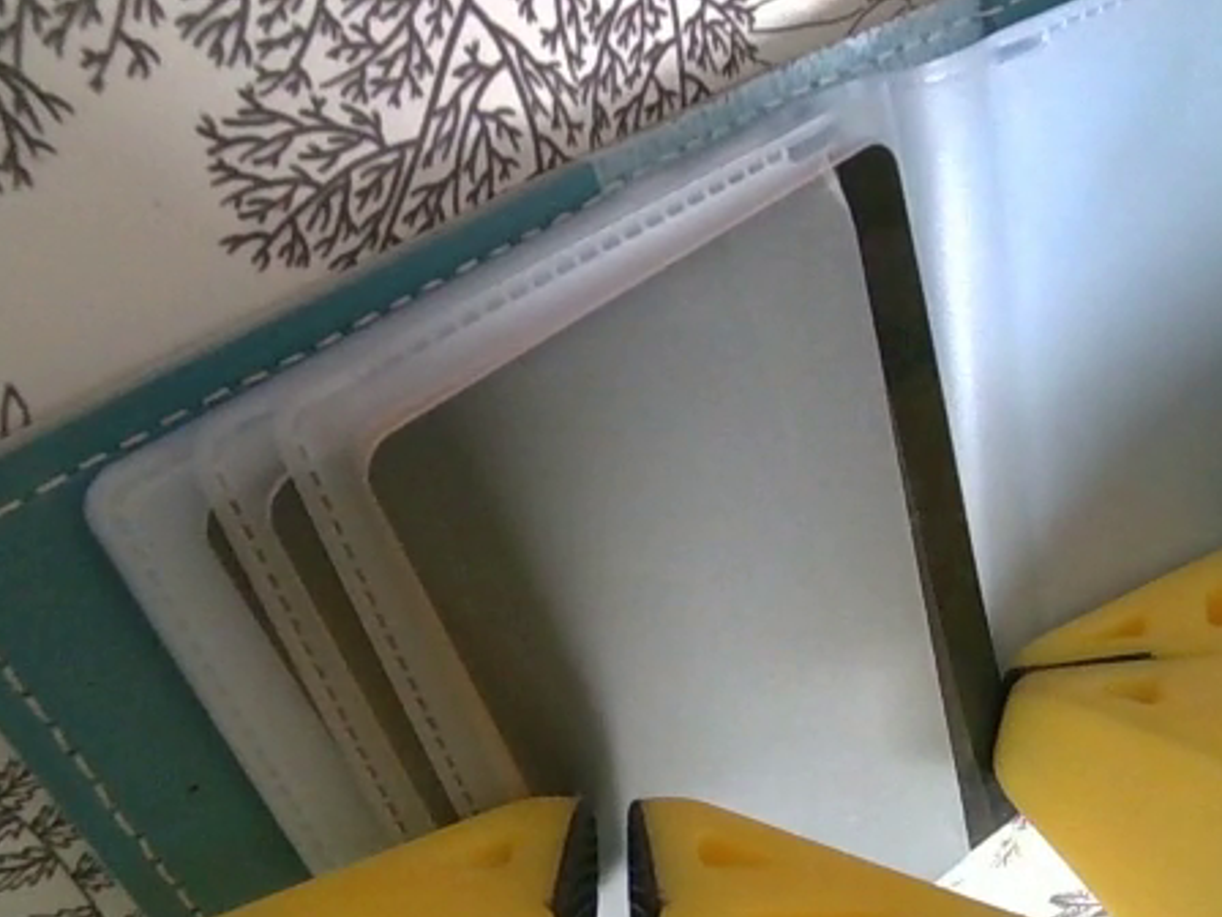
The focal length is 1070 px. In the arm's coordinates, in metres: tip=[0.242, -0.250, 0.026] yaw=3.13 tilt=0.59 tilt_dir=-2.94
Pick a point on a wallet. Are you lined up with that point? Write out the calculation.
Wallet: pixel (683, 478)
Going straight down, the gripper lands at: (567, 803)
Error right in the picture ≈ 0.014 m
Error up in the picture ≈ 0.030 m
Picture right, in the arm's axes = (cos(yaw), sin(yaw)) = (cos(3.13), sin(3.13)) = (-1.000, 0.012)
Picture up, in the arm's axes = (-sin(yaw), cos(yaw)) = (-0.012, -1.000)
Move = error right × picture right + error up × picture up = 0.014 × (-1.000, 0.012) + 0.030 × (-0.012, -1.000) = (-0.014, -0.030) m
New position = tip + move = (0.242, -0.250) + (-0.014, -0.030) = (0.228, -0.280) m
Length of the move = √((-0.014)² + (-0.030)²) = 0.033 m
Lined up (within 0.02 m)? 0.033 ≥ 0.02, so no
